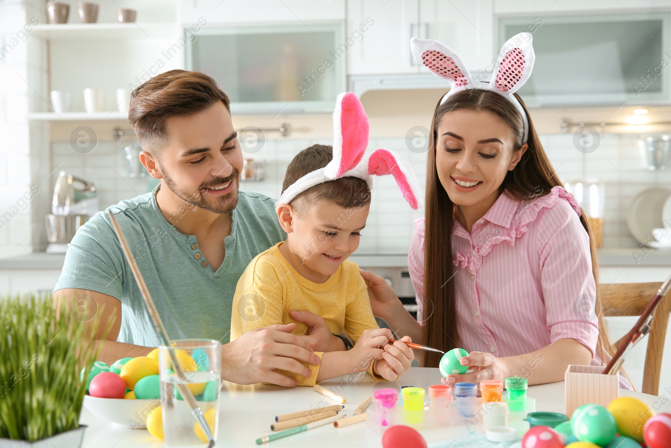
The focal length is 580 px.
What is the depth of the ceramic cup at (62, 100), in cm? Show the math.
Endpoints: (59, 90), (59, 113)
Real size ≈ 12.7 cm
Size in the image = 113 - 90 = 23 px
Depth = focal length · real size / size in the image = 580 · 12.7 / 23 = 320.3 cm
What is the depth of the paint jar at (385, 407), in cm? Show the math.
Endpoints: (385, 388), (385, 426)
Real size ≈ 6.1 cm
Size in the image = 426 - 388 = 38 px
Depth = focal length · real size / size in the image = 580 · 6.1 / 38 = 93.1 cm
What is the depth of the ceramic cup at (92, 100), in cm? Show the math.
Endpoints: (94, 88), (94, 112)
Real size ≈ 13.4 cm
Size in the image = 112 - 88 = 24 px
Depth = focal length · real size / size in the image = 580 · 13.4 / 24 = 323.8 cm
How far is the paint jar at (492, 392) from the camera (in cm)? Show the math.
Endpoints: (491, 379), (491, 401)
Real size ≈ 3.6 cm
Size in the image = 401 - 379 = 22 px
Depth = focal length · real size / size in the image = 580 · 3.6 / 22 = 94.9 cm
